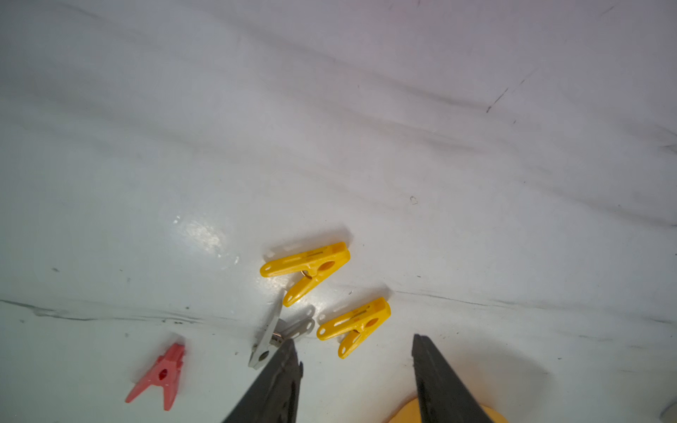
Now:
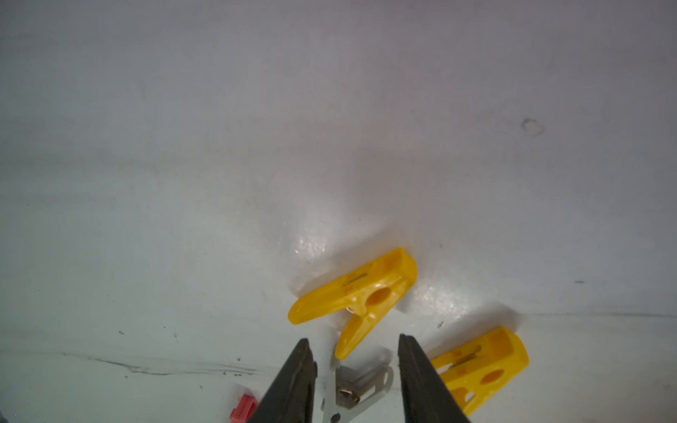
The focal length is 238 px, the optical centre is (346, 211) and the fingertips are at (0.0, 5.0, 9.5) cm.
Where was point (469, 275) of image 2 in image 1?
[372, 264]
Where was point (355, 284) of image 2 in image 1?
[314, 256]
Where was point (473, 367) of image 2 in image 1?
[363, 317]
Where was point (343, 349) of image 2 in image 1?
[288, 302]
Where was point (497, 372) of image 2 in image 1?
[374, 319]
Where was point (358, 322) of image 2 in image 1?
[306, 283]
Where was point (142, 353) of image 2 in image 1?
[71, 295]
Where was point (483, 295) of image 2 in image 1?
[376, 277]
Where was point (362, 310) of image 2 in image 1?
[313, 273]
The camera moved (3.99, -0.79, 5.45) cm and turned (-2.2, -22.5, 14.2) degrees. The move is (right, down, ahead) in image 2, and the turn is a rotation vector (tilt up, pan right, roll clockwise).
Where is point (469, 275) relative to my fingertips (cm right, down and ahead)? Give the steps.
Same point in image 1: (372, 264)
Lens distortion: small
With the camera's turn undone = (372, 264) rotated by (2.2, 22.5, -14.2) degrees = (489, 240)
Shift in y = 240 - 275 = -35 px
Pixels from centre = 240 - 211 = 29 px
Depth = (focal length · move down - pixels from centre · move ahead) / shift = (238 · (-0.79) - 29 · 5.45) / (-35) = (-188.02 - 158.05) / (-35) = -346.07 / (-35) = 9.9 cm
Right of the camera ≈ 5.1 cm
Down from the camera ≈ 2.5 cm
Offset = (right, down, depth) - fingertips = (5.1, 2.5, 9.9) - (0.0, 5.0, 9.5) = (5.1, -2.5, 0.4) cm
Between the fingers? no
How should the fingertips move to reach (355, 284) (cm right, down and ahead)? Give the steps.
Same point in image 1: (314, 256)
Lens distortion: small
With the camera's turn undone = (314, 256) rotated by (2.2, 22.5, -14.2) degrees = (419, 243)
Shift in x = 419 - 355 = 64 px
Pixels from centre = 419 - 346 = 73 px
Depth = (focal length · move right - pixels from centre · move ahead) / shift = (238 · 3.99 - 73 · 5.45) / 64 = (949.62 - 397.85) / 64 = 551.77 / 64 = 8.6 cm
Right of the camera = (x - centre x) · depth / focal length = (355 - 346) · 8.6 / 238 = 0.3 cm
Down from the camera = (y - centre y) · depth / focal length = (284 - 211) · 8.6 / 238 = 2.6 cm
Offset = (right, down, depth) - fingertips = (0.3, 2.6, 8.6) - (0.0, 5.0, 9.5) = (0.3, -2.4, -0.9) cm
Between the fingers? no
